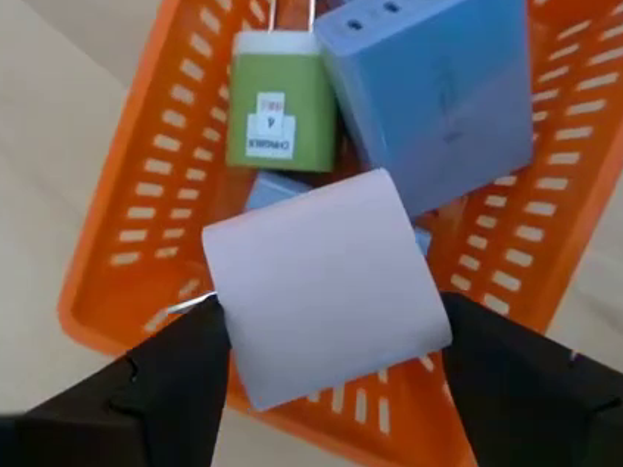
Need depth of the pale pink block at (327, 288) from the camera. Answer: 9.9 cm.
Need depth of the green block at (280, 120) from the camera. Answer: 12.7 cm.
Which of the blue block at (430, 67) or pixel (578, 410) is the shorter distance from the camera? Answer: Pixel (578, 410).
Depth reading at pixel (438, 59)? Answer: 10.8 cm.
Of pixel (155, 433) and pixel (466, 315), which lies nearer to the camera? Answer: Pixel (155, 433).
